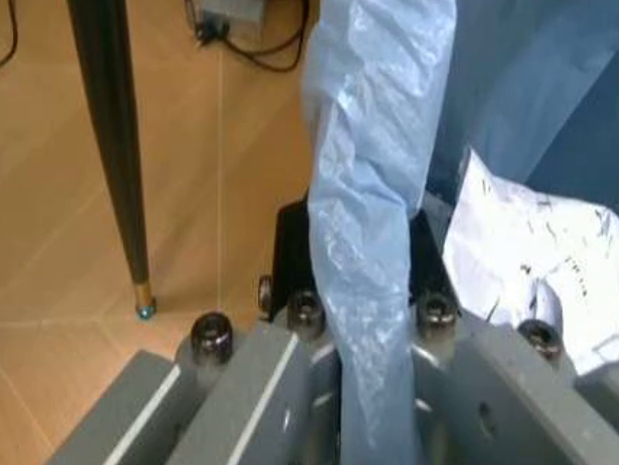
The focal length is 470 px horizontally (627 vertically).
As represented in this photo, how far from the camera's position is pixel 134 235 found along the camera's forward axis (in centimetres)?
61.9

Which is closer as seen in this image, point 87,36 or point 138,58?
point 87,36

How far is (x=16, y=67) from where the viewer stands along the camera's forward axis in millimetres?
920

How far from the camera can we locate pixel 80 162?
87.4 cm

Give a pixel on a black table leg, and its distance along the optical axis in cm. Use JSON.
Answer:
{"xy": [99, 61], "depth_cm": 40.9}

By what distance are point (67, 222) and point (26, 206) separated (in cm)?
7.8

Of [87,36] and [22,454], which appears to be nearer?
[87,36]

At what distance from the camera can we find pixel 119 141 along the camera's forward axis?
0.486 metres

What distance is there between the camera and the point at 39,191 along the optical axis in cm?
85.0

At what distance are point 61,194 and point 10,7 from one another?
14.25 inches

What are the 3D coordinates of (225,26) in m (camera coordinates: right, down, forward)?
(-0.175, -0.326, 0.976)

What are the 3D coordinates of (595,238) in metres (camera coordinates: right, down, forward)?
(0.103, 0.001, 0.169)

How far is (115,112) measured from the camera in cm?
45.6

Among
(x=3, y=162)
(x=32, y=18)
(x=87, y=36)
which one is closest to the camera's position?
(x=87, y=36)

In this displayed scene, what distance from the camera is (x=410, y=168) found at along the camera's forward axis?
105mm

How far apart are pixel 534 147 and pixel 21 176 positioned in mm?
902

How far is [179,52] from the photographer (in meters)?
0.966

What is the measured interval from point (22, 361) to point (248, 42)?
0.610 metres

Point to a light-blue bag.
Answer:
[373, 174]
